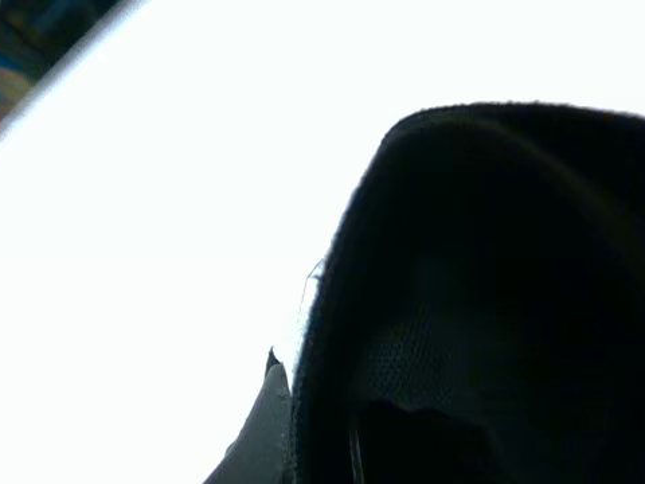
> What's the range from the camera to the spot at (276, 430)? I need it in cm. Digits only.
7
> What's the range from the camera to the spot at (97, 66)? I need it in cm. Digits only.
24
> What's the range from the camera to the spot at (367, 456)? I need it in cm. Digits only.
6
> What's the range from the camera to the spot at (278, 448)? I need it in cm. Digits only.
6
> What's the range from the camera to the spot at (93, 53)? I need it in cm. Digits only.
24
> Let me check the distance from the spot at (276, 430) to the spot at (93, 53). I need it in cm. Digits only.
25
